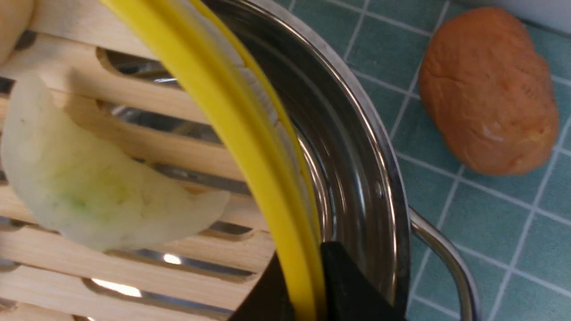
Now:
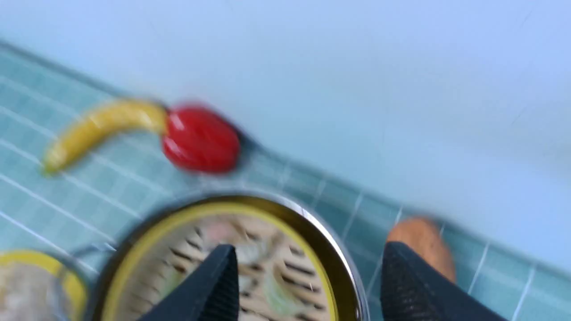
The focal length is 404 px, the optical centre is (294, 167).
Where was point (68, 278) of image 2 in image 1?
out of view
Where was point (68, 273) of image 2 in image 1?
out of view
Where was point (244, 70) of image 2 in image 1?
out of view
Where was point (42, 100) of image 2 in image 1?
out of view
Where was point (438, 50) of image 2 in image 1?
out of view
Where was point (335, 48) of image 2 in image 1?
out of view
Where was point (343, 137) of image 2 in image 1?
out of view
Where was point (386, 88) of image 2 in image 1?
out of view
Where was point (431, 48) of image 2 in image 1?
out of view
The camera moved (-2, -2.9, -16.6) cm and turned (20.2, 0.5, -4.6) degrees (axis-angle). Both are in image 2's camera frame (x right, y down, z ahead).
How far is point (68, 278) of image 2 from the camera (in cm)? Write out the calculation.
In image 1: out of view, so can't triangulate
Estimated depth ≈ 46.7 cm
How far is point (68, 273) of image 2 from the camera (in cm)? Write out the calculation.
In image 1: out of view, so can't triangulate
Estimated depth ≈ 46.9 cm
